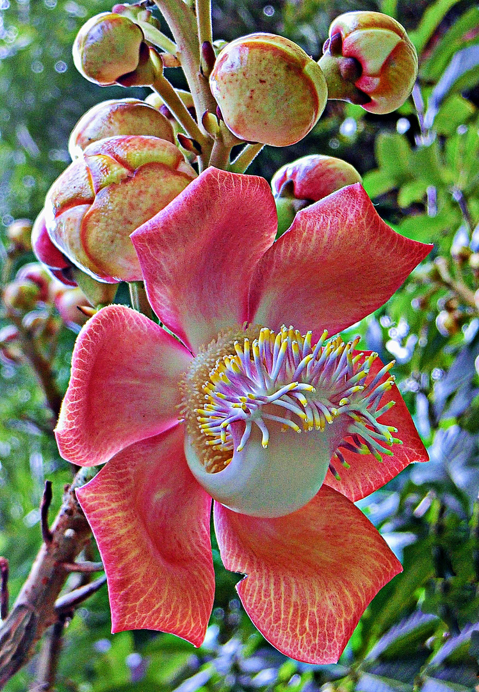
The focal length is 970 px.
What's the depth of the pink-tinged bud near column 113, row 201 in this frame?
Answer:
22.3 cm
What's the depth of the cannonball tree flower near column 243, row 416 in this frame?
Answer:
22.6 cm
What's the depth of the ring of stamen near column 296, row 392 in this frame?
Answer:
22.7 cm
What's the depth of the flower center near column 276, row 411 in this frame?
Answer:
22.9 cm
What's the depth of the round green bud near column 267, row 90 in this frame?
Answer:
21.5 cm
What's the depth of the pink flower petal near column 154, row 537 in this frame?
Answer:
23.4 cm
